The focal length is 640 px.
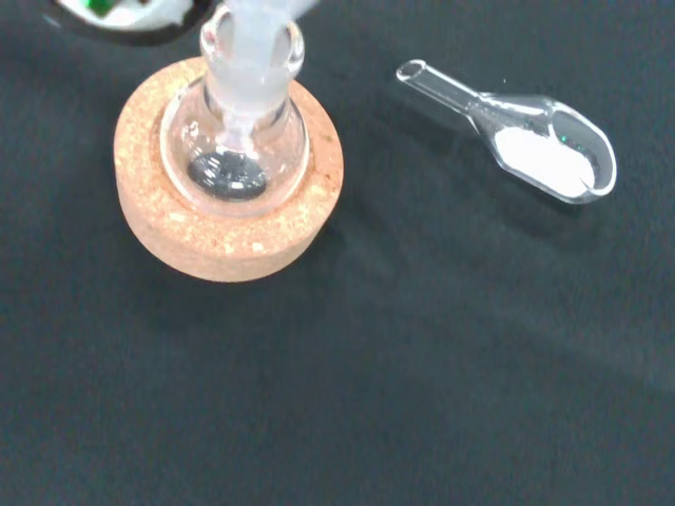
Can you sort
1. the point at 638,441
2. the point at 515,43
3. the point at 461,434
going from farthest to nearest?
the point at 515,43, the point at 638,441, the point at 461,434

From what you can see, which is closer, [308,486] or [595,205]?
[308,486]

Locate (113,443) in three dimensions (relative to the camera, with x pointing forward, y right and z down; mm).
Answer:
(208, -73, 61)

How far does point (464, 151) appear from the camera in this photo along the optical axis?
0.941 feet

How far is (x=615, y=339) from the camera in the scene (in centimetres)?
27.6

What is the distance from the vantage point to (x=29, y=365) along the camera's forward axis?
8.22 inches

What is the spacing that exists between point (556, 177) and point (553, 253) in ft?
0.111

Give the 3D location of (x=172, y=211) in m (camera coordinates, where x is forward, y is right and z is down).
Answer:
(0.209, -0.054, -0.014)

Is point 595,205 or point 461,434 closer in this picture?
point 461,434

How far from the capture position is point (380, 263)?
0.257 m

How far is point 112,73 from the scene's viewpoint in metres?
0.251

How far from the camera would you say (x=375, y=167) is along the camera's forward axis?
10.68 inches

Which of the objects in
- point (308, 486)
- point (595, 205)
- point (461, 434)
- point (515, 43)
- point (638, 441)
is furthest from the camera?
point (515, 43)

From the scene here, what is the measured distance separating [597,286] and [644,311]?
24 mm

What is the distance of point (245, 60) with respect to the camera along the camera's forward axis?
168 mm

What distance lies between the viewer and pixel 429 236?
0.267 m

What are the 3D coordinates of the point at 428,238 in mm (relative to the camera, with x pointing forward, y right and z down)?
(267, 37, -6)

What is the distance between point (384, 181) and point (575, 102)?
115 mm

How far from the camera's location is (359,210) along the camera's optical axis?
26.2 centimetres

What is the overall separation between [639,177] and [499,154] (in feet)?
0.258

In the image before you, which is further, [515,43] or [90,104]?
[515,43]

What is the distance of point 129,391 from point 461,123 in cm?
18.0

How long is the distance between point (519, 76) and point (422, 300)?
129 millimetres
